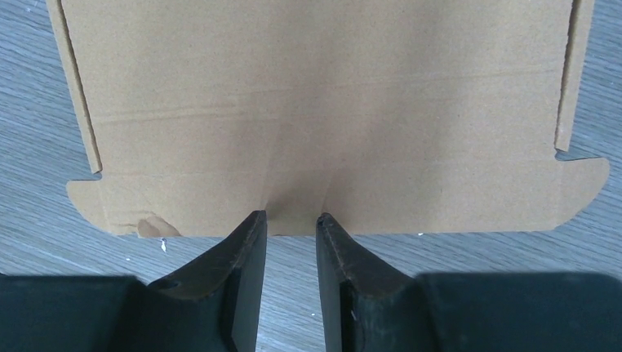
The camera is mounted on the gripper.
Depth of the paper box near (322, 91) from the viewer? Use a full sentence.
Along the camera's viewing axis, the paper box near (322, 91) is 5.9 inches out.
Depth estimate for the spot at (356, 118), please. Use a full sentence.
The estimated depth of the spot at (356, 118) from the camera is 6.0 inches.
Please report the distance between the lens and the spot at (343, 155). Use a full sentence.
From the lens, the spot at (343, 155) is about 6.2 inches away.
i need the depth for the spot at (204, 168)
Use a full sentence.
The spot at (204, 168) sits 6.5 inches from the camera.
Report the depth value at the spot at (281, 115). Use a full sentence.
The distance between the camera and the spot at (281, 115) comes out to 6.0 inches.
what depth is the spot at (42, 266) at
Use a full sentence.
Measured from the camera, the spot at (42, 266) is 8.5 inches away.
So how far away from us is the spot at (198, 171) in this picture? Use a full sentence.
The distance from the camera to the spot at (198, 171) is 6.5 inches.
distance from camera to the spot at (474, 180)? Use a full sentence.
The spot at (474, 180) sits 6.2 inches from the camera.
